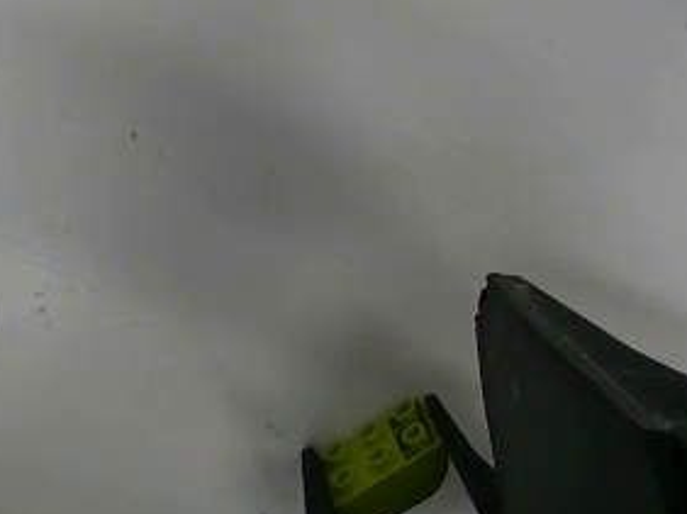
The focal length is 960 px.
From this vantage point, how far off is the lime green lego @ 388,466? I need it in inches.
13.9 in, roughly.
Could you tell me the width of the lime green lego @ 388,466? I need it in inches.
roughly 1.8 in
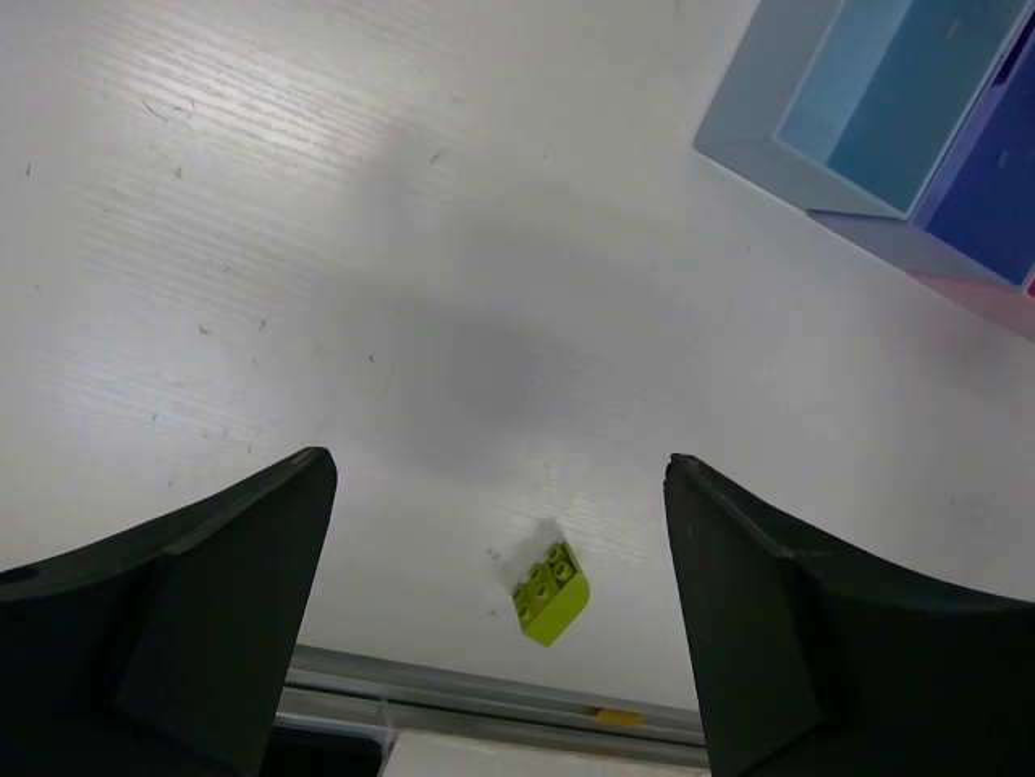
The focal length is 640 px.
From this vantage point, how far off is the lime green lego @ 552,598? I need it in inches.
13.6 in, roughly.
